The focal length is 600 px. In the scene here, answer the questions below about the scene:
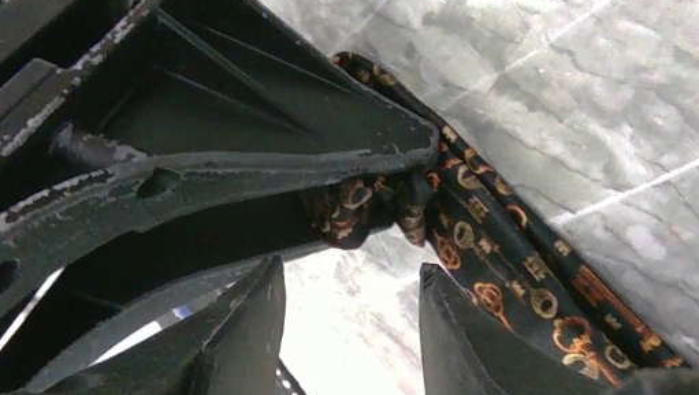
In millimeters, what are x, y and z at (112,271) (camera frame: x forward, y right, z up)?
(155, -61, -19)

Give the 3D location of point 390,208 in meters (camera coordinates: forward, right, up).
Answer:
(0.179, 0.013, -0.003)

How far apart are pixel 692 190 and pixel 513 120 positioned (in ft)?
0.15

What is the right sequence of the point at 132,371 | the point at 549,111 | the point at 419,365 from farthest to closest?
the point at 419,365, the point at 549,111, the point at 132,371

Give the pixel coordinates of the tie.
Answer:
(506, 278)

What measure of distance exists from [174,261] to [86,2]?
6.8 centimetres

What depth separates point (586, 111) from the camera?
0.14m

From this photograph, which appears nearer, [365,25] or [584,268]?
[584,268]

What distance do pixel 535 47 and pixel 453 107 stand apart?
31mm

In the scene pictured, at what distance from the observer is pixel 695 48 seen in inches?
4.48

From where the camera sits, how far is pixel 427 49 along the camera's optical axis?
0.16 m

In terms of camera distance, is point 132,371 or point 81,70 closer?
point 132,371

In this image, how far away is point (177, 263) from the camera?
0.16 m

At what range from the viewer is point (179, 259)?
16.2cm

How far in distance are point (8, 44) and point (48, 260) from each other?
0.05 metres

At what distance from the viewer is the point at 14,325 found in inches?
5.63

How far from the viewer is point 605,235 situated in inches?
5.67

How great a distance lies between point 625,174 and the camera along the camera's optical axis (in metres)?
0.13
